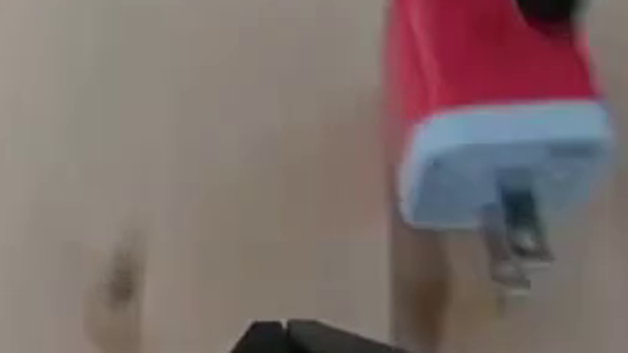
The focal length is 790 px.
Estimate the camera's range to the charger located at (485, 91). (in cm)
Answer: approximately 13.3 cm
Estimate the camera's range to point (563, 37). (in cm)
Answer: approximately 13.9 cm
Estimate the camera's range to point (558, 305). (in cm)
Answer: approximately 15.2 cm
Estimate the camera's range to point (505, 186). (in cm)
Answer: approximately 13.9 cm
